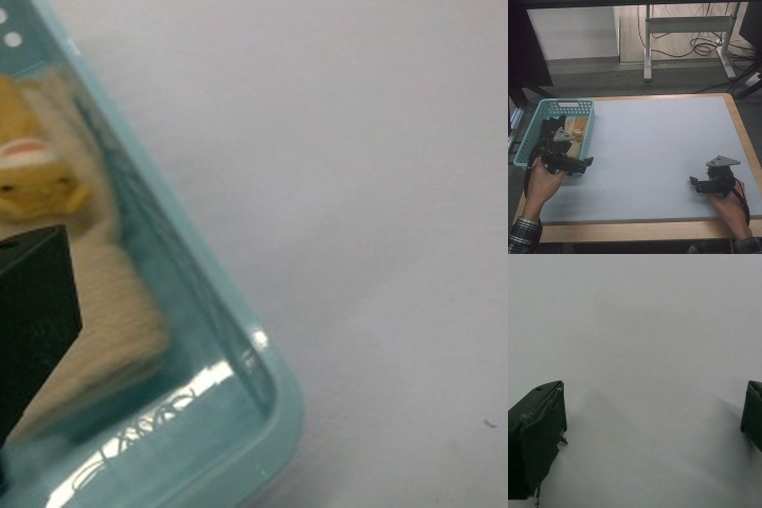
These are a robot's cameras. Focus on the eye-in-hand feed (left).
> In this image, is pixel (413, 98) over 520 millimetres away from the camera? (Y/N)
N.
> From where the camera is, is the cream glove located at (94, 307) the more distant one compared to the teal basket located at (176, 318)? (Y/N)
N.
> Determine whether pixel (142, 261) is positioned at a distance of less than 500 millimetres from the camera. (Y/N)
Y.
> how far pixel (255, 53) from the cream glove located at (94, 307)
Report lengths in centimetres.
19.7 centimetres.
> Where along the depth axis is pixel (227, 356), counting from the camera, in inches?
8.0 inches.
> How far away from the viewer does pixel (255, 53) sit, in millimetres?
291 millimetres.
